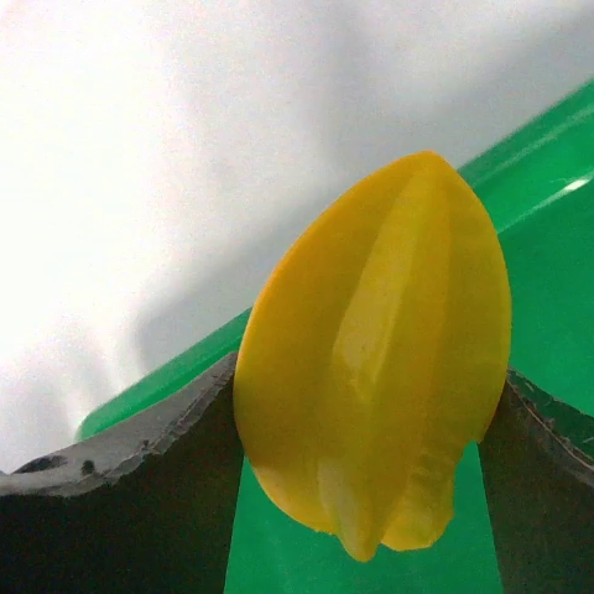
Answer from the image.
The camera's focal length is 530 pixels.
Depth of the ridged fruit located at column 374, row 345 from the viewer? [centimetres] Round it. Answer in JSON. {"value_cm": 10}
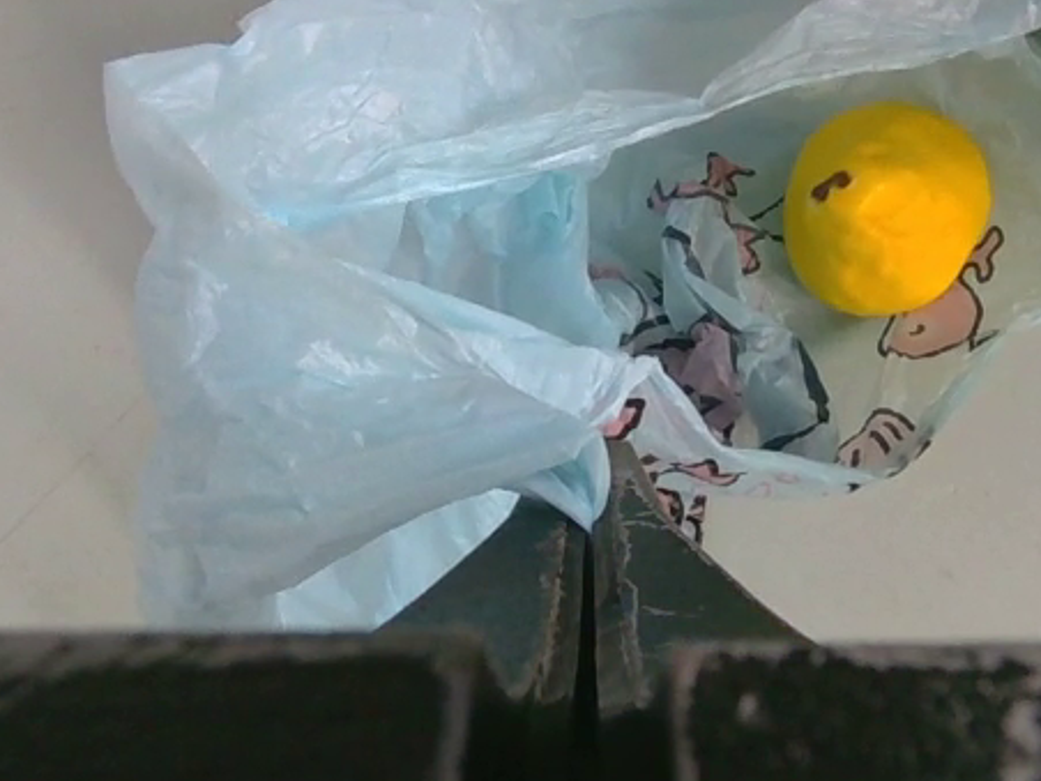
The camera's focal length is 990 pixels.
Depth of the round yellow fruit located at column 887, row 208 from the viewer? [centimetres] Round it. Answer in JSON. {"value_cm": 32}
